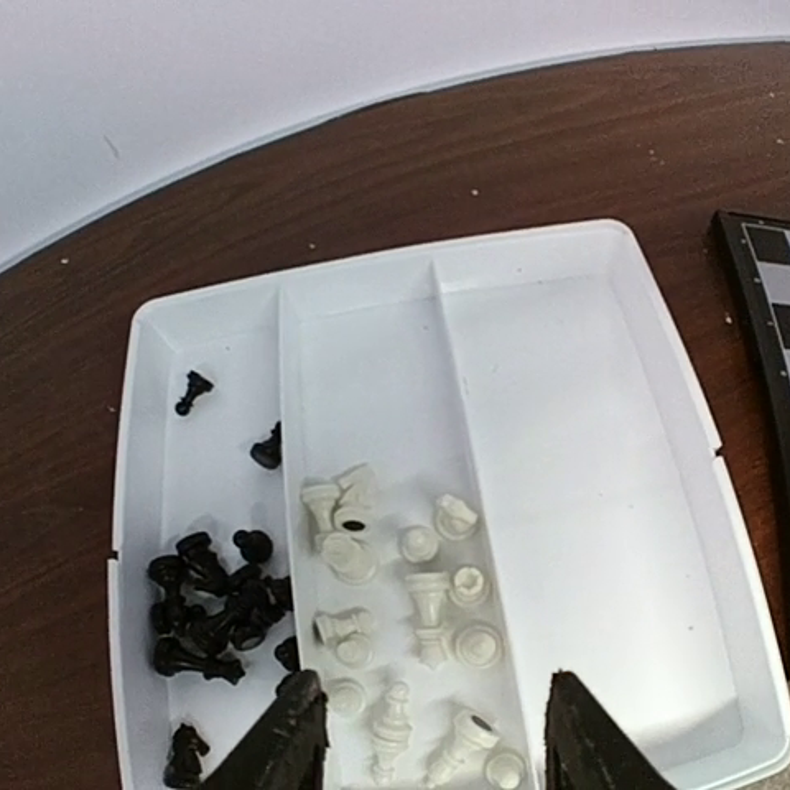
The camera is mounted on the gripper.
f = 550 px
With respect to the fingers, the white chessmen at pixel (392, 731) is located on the left.
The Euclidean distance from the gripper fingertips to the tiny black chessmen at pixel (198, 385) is 23 cm.
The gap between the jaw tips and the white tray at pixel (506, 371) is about 20 cm.
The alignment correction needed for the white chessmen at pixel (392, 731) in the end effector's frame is 2 cm left and 12 cm down.
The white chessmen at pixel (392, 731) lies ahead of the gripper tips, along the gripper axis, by 7 cm.
